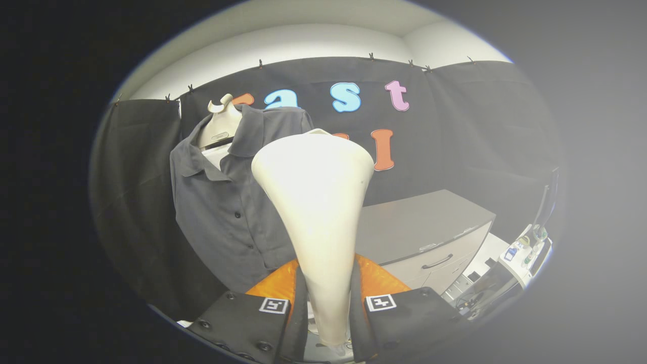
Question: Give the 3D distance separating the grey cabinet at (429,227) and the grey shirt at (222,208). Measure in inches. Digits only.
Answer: 23.0

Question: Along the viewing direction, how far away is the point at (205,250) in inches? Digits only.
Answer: 13.6

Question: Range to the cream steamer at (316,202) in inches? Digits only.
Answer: 4.3

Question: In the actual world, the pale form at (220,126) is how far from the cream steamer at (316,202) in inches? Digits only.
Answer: 15.6

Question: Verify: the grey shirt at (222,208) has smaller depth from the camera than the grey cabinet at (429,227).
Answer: Yes

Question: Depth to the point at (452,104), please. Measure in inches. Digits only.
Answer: 31.6

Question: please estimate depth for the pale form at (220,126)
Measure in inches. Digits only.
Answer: 12.9

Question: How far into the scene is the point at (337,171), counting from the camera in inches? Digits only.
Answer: 4.5

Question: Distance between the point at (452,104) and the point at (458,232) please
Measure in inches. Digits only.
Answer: 43.4

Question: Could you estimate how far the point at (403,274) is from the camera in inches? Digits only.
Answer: 15.0

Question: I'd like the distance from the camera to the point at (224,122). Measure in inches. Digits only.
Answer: 12.9

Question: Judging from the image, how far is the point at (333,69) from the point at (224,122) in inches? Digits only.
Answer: 36.4

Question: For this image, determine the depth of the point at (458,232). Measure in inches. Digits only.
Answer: 14.5

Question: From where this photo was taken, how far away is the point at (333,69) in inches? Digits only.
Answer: 32.6

